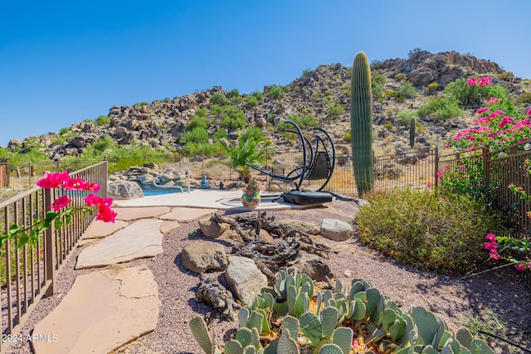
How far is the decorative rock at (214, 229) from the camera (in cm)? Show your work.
Edges: (198, 221), (225, 230)
Actual size ≈ 39.6 cm
Size in the image = √((225 − 198)² + (230 − 221)²) = 28 px
Focal length ≈ 280 px
Depth = focal length × actual size / size in the image = 280 × 39.6 / 28 = 396.0 cm
